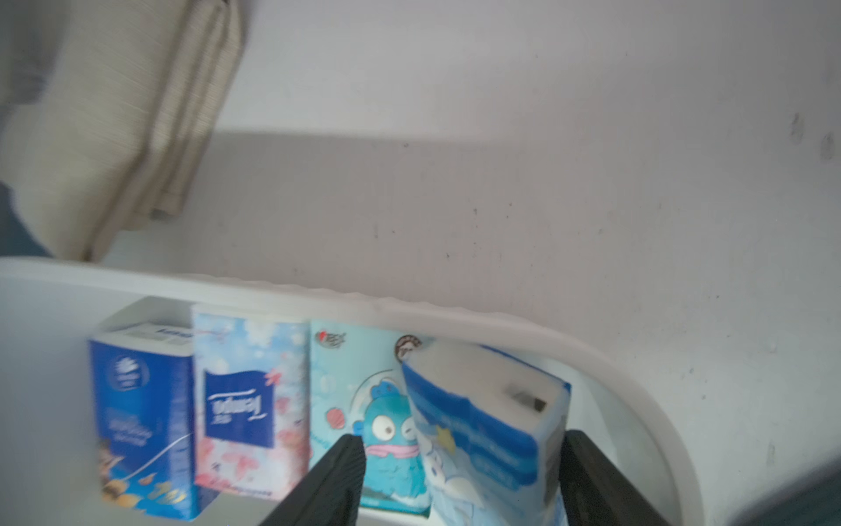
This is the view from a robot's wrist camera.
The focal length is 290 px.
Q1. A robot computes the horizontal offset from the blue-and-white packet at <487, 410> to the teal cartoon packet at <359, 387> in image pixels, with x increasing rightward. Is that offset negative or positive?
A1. negative

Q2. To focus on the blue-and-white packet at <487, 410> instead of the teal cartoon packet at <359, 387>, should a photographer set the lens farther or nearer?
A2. nearer

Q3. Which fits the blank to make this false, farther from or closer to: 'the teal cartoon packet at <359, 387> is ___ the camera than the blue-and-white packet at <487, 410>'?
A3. closer to

